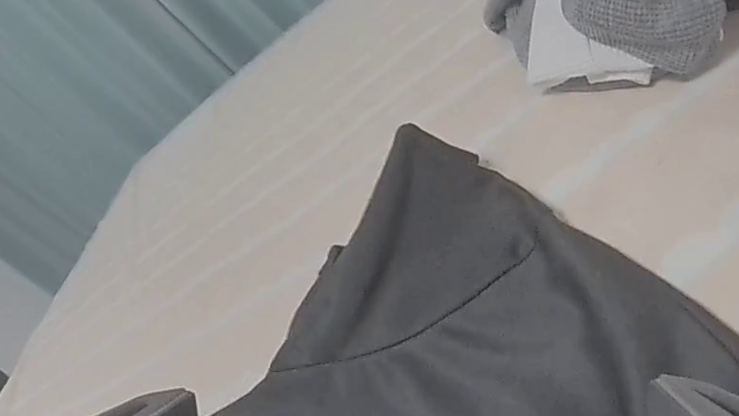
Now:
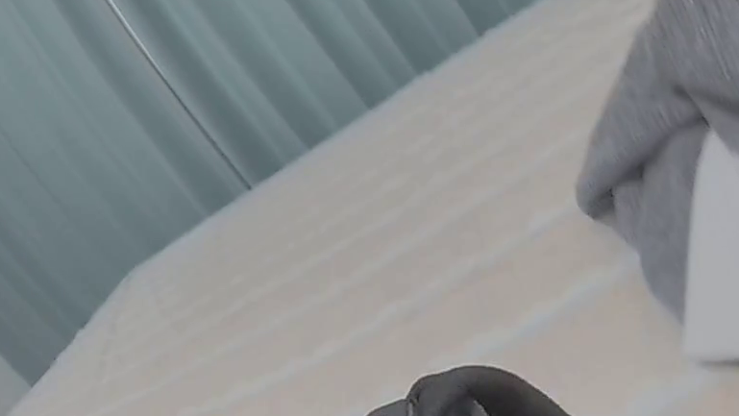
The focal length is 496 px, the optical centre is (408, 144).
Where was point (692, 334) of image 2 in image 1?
[531, 74]
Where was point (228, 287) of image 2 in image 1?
[239, 143]
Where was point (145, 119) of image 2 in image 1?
[130, 27]
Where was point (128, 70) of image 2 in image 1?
out of view
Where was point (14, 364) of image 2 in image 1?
[36, 279]
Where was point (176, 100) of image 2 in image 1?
[157, 5]
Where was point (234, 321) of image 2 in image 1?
[251, 160]
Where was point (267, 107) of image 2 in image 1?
[243, 1]
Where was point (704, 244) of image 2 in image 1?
[537, 26]
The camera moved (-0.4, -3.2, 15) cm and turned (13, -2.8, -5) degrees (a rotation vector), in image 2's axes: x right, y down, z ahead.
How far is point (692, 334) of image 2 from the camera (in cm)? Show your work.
Match in image 1: (531, 74)
Lens distortion: too large to triangulate
Depth by eye ≈ 14.7 cm
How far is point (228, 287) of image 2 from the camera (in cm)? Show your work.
Match in image 1: (239, 143)
Lens distortion: too large to triangulate
Depth by eye ≈ 57.8 cm
